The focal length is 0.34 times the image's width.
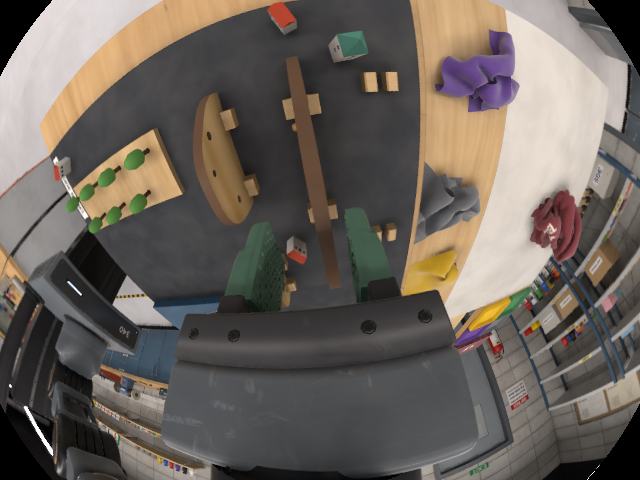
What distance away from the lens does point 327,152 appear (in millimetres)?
224

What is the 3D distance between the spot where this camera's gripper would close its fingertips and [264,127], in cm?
14.4

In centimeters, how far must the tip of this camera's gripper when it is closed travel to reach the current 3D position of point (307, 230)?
16.5

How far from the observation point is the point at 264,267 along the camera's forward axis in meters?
0.10

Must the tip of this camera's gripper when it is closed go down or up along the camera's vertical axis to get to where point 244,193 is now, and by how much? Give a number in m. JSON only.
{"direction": "up", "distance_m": 0.051}

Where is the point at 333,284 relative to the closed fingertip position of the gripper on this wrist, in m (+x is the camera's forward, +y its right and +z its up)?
(0.033, 0.015, -0.035)

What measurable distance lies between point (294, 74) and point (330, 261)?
0.13 m

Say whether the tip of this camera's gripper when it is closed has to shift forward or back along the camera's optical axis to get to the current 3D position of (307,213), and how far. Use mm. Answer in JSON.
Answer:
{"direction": "forward", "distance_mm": 145}

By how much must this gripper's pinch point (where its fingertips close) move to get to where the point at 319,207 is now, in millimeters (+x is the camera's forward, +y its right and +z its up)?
(-14, 5, 17)

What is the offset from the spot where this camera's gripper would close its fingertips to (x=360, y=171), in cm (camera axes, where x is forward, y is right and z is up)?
(11.1, 5.2, 8.0)

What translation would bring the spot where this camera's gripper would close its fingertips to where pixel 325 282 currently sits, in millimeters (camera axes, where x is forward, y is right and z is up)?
(244, 15, -75)

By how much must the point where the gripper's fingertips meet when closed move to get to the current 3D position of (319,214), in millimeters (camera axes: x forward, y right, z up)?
(-12, 5, 14)

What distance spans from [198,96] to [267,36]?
0.301 ft

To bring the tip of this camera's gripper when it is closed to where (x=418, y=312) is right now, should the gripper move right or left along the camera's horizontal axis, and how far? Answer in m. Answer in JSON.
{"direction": "right", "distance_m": 0.035}

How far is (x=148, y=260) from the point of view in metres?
0.30

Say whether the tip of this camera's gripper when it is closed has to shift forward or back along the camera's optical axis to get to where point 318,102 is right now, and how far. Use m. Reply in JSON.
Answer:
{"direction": "forward", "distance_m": 0.043}

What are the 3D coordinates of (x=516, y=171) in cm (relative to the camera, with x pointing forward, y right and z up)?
(32.0, 43.2, 15.0)

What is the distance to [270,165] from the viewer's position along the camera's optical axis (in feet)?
0.75

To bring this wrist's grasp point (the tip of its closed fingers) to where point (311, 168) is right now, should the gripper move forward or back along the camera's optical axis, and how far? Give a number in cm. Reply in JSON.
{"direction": "back", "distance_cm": 2.2}

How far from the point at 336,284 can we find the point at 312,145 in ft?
0.34
